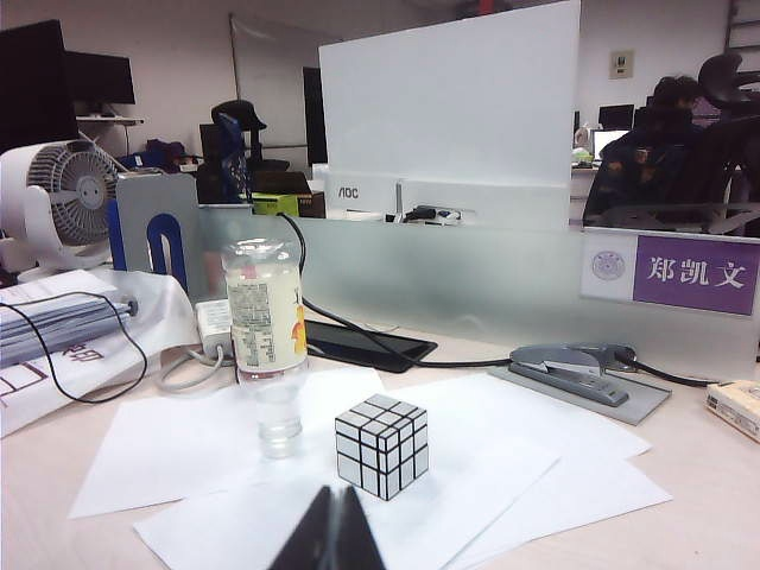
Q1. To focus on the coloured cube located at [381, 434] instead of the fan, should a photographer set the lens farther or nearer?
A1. nearer

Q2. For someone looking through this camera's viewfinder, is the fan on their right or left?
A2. left

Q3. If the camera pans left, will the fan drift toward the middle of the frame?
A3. yes

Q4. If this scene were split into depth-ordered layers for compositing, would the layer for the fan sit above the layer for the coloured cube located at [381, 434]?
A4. no

